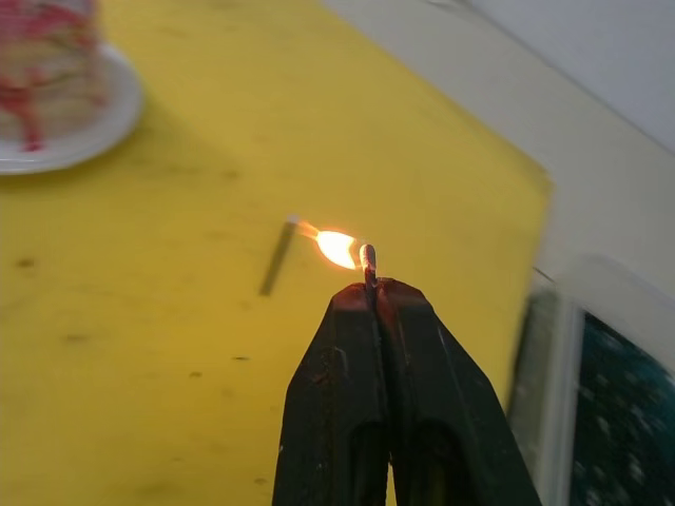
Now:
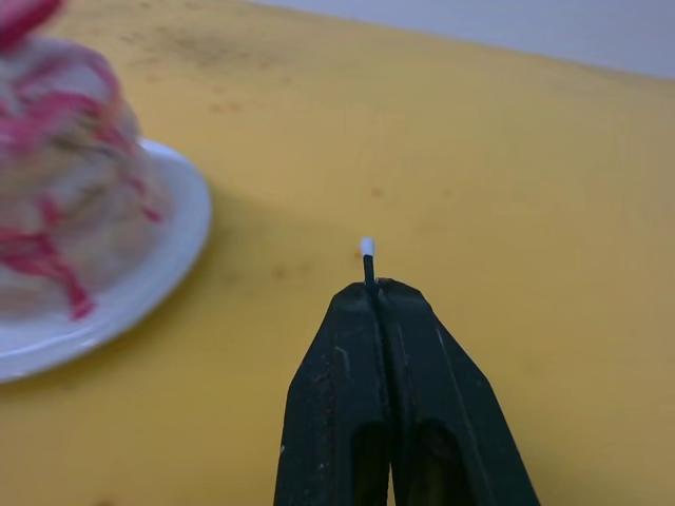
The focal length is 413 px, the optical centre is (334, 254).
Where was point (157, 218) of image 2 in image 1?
[99, 104]
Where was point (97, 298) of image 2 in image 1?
[45, 142]
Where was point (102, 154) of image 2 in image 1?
[77, 53]
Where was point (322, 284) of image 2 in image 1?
[200, 184]
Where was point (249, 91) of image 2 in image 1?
[198, 25]
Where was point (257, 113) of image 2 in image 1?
[198, 47]
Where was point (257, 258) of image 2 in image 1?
[163, 154]
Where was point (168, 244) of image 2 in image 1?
[103, 123]
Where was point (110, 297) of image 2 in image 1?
[54, 145]
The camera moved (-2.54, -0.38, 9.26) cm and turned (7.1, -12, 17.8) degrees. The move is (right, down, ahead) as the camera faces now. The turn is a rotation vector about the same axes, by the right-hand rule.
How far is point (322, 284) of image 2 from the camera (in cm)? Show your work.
In image 1: (200, 184)
Lens distortion: small
With the camera's turn undone = (200, 184) rotated by (-7.1, 12, -17.8) degrees = (284, 266)
Disparity in x = 284 − 322 = -38 px
Pixels from centre = 284 − 334 = -50 px
Depth = (focal length × move right − pixels from centre × move ahead) / disparity = (413 × (-2.54) − (-50) × 9.26) / (-38) = (-1049.02 − (-463)) / (-38) = -586.02 / (-38) = 15.4 cm
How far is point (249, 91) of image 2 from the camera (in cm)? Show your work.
In image 1: (198, 25)
Lens distortion: small
With the camera's turn undone = (198, 25) rotated by (-7.1, 12, -17.8) degrees = (244, 131)
Disparity in y = 131 − 91 = 40 px
Pixels from centre = 131 − 254 = -123 px
Depth = (focal length × move down − pixels from centre × move ahead) / disparity = (413 × (-0.38) − (-123) × 9.26) / 40 = (-156.94 − (-1138.98)) / 40 = 982.04 / 40 = 24.6 cm
